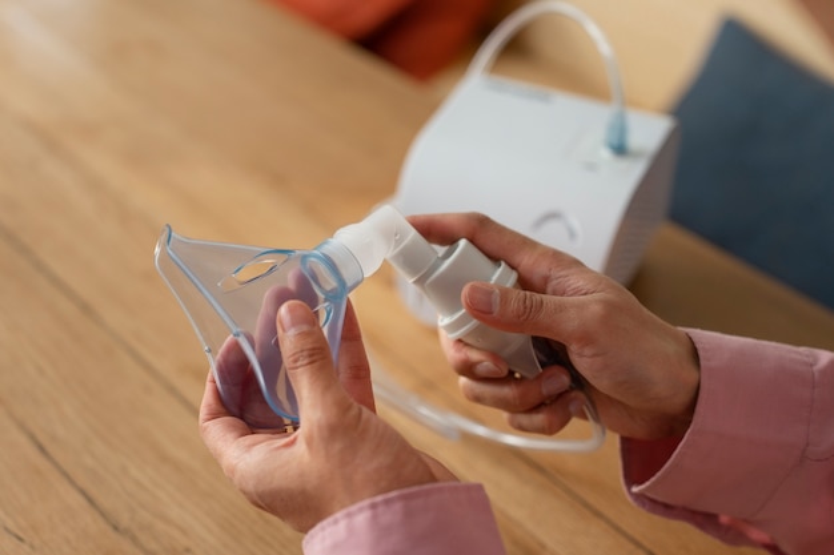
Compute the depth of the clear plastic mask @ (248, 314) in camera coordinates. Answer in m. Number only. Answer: 0.69
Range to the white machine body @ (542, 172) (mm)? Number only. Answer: 901
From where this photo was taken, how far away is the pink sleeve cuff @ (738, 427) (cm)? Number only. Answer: 76
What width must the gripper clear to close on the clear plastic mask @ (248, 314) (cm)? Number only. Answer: 7
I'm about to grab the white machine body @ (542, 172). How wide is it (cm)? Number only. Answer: 15
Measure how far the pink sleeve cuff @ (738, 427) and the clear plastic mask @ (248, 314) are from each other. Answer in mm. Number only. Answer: 249
